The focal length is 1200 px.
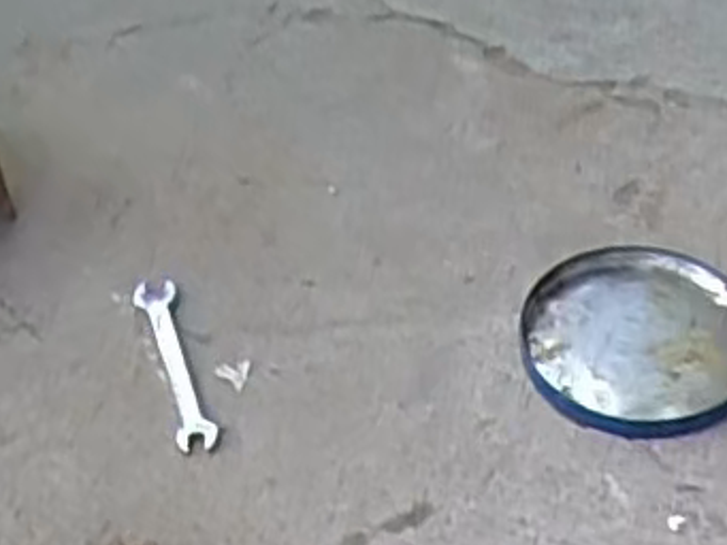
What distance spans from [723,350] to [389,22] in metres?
0.368

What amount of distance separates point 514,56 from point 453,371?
0.271 meters

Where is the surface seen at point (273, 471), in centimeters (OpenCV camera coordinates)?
(-4.2, 9.5, 58.1)

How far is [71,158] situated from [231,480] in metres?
0.282

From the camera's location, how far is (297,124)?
75.4 centimetres

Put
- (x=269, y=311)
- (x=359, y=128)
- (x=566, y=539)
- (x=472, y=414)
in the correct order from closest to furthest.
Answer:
(x=566, y=539), (x=472, y=414), (x=269, y=311), (x=359, y=128)

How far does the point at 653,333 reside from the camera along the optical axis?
0.618 meters

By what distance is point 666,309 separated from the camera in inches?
24.80

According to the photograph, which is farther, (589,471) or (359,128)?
(359,128)

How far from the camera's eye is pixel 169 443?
1.947 feet

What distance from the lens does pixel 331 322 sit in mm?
650

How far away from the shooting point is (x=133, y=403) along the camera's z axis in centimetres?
61.9

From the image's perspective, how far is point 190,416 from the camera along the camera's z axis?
603 millimetres

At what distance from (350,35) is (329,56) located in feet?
0.120

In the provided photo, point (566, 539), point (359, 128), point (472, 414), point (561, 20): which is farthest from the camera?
point (561, 20)

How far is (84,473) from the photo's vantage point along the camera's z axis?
591mm

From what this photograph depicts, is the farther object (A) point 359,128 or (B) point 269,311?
(A) point 359,128

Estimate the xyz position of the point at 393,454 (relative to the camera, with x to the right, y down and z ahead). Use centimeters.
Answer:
(1.5, 8.7, 57.9)

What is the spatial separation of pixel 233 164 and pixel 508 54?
0.200 m

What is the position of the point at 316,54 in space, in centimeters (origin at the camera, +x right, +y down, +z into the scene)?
(-3.0, -14.5, 80.2)

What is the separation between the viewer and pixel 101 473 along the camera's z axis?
1.935ft

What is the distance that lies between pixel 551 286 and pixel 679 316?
0.071 m

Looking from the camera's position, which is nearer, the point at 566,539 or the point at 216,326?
the point at 566,539
